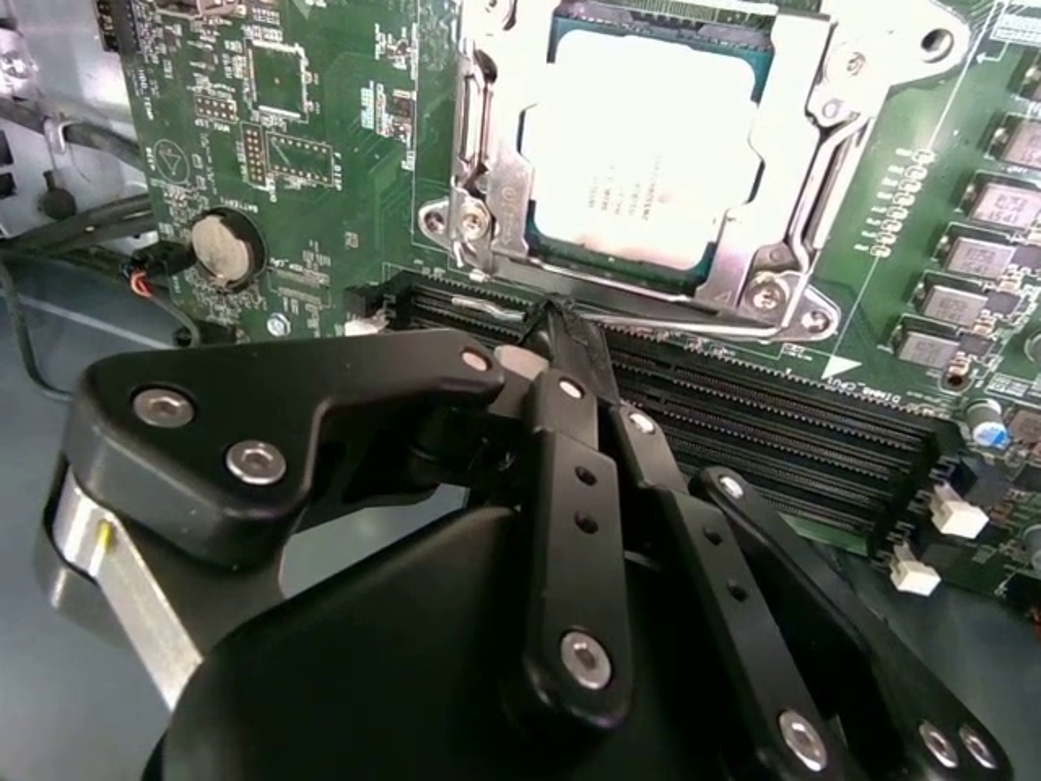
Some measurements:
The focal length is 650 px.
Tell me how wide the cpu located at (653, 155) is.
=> ~4.9 cm
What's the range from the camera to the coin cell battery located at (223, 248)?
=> ~18.7 cm
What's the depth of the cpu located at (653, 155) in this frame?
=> ~13.2 cm
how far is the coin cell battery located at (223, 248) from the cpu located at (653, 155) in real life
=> ~12.7 cm
